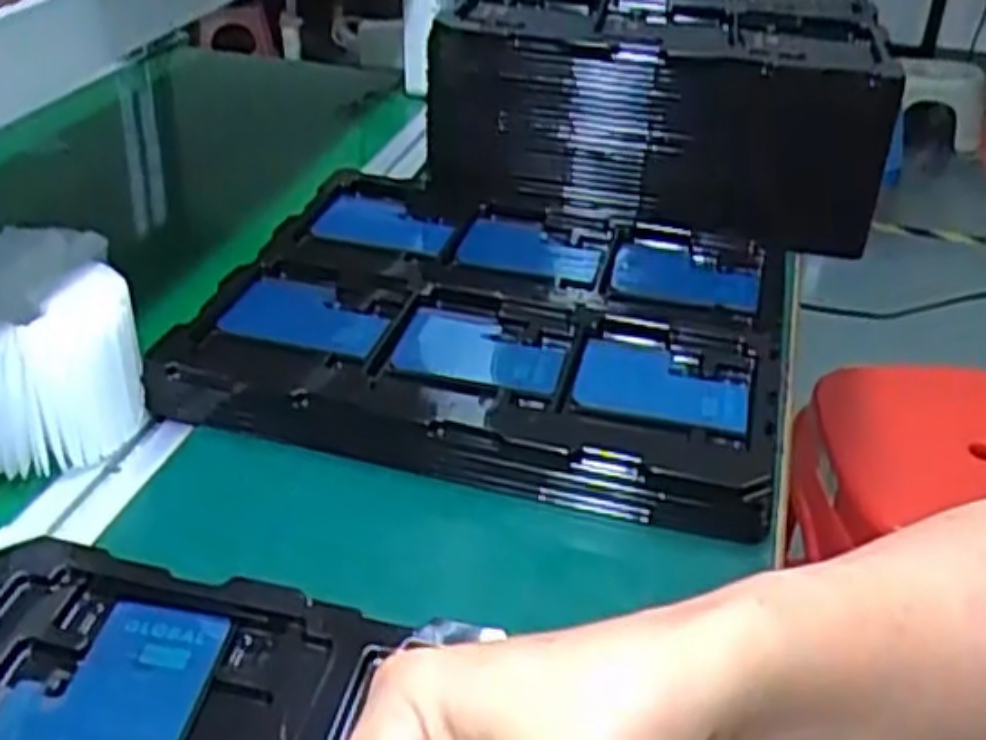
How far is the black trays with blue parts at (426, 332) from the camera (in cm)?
62.0
